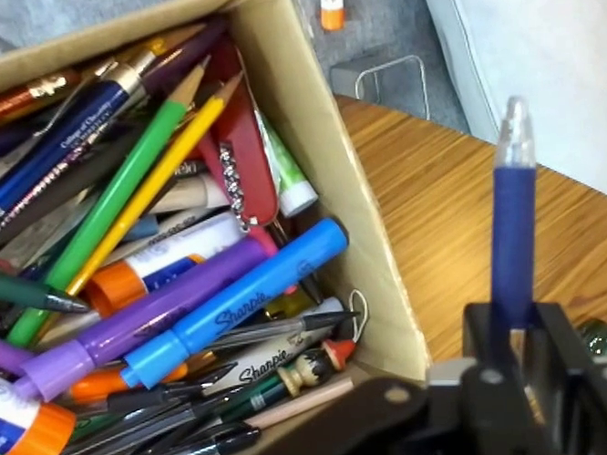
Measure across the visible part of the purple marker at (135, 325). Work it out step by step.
Physical span: about 12.4 cm
Edges: (17, 392), (271, 249)
Span in the image = sqrt((271 - 17)^2 + (392 - 249)^2) = 291 px
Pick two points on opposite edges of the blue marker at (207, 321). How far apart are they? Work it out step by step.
Physical span: about 12.1 cm
Edges: (124, 381), (340, 226)
Span in the image = sqrt((340 - 124)^2 + (381 - 226)^2) = 266 px
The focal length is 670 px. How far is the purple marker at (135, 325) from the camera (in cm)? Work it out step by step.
Depth = focal length * physical span / span in the image = 670 * 12.4 / 291 = 28.5 cm
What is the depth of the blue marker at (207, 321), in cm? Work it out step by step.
Depth = focal length * physical span / span in the image = 670 * 12.1 / 266 = 30.5 cm
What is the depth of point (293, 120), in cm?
31.6
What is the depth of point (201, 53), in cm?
29.8
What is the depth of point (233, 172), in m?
0.312
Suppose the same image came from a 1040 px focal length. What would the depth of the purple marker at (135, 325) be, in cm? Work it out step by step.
Depth = focal length * physical span / span in the image = 1040 * 12.4 / 291 = 44.3 cm
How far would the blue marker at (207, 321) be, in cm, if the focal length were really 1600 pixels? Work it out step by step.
Depth = focal length * physical span / span in the image = 1600 * 12.1 / 266 = 72.8 cm
